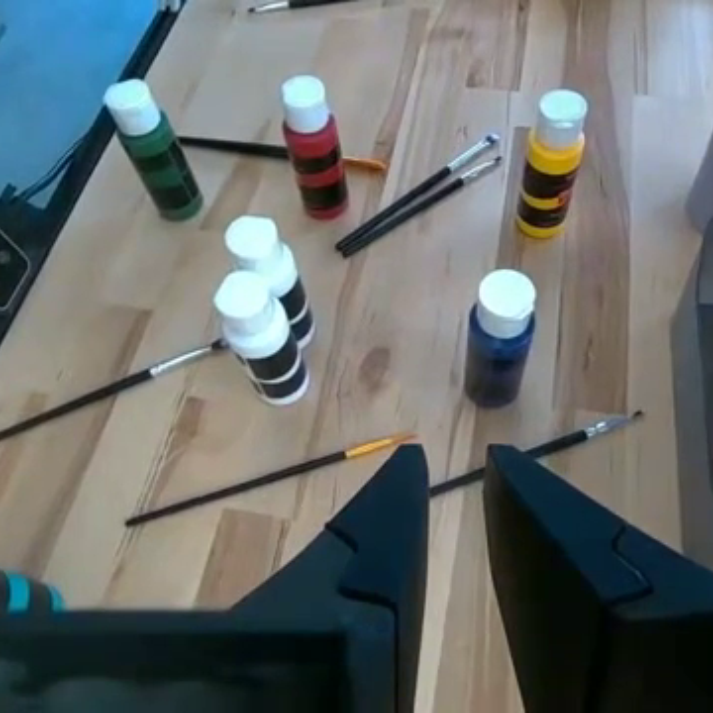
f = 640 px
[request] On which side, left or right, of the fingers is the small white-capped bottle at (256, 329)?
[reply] Horizontally, the small white-capped bottle at (256, 329) is offset from the gripper to the left.
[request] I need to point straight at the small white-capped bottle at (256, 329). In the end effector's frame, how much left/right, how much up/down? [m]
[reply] The in-plane displacement from the gripper axis to the small white-capped bottle at (256, 329) amounts to 0.083 metres left and 0.044 metres down.
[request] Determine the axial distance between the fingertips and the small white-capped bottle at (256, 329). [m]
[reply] Moving straight along its axis, the tool tip reaches the level of the small white-capped bottle at (256, 329) after 0.205 metres.
